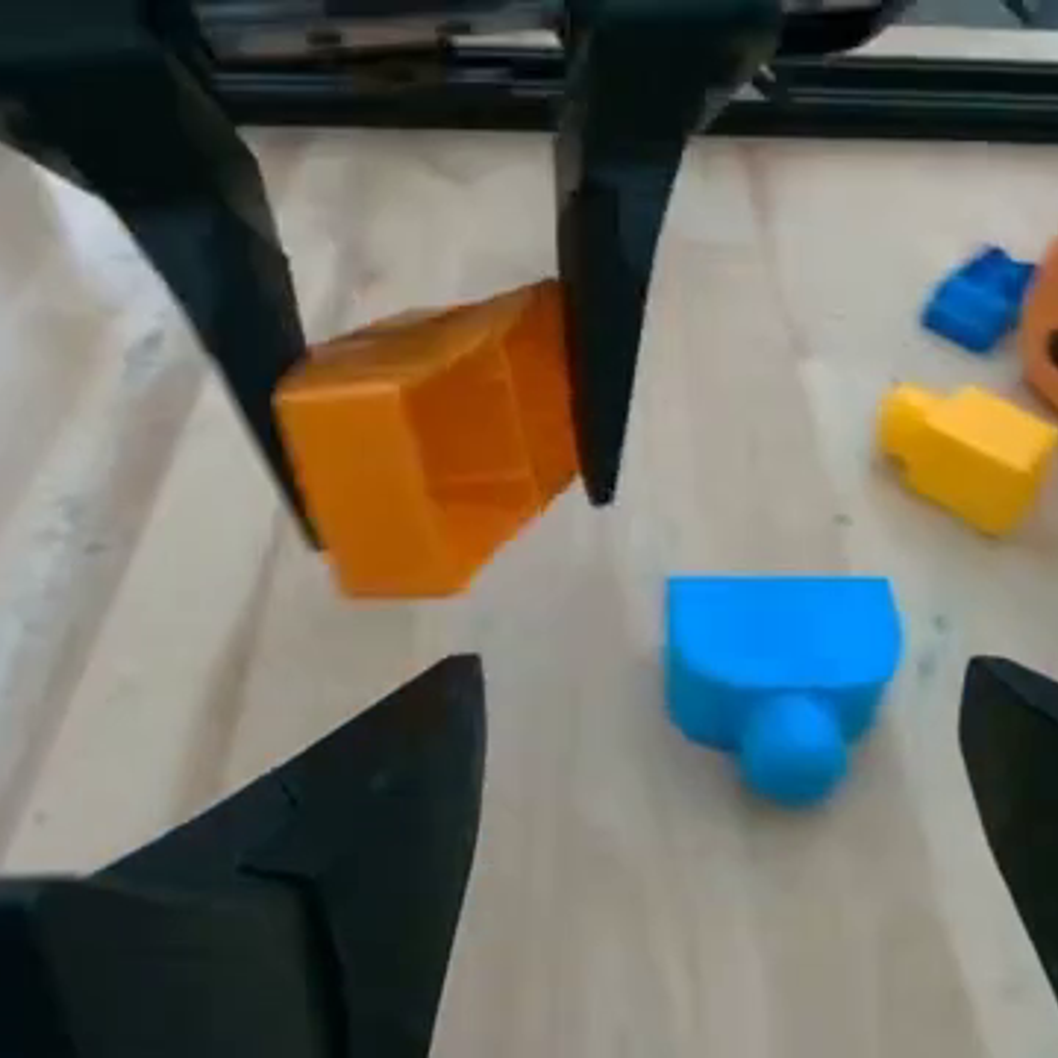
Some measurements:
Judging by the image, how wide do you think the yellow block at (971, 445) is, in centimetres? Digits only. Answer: 4.1
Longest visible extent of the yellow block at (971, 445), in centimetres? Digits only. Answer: 5.9
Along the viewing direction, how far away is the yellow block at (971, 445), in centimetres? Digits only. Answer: 30.9
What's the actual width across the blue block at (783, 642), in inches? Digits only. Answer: 2.2
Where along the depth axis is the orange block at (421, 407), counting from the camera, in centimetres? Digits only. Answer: 12.8
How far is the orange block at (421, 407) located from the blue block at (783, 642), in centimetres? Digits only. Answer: 14.6
